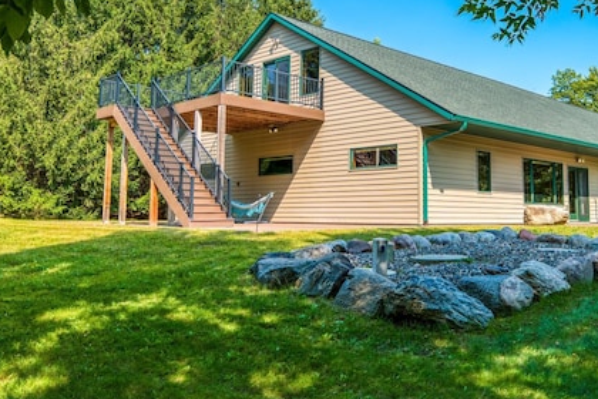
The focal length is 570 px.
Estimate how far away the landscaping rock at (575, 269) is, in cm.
582.4
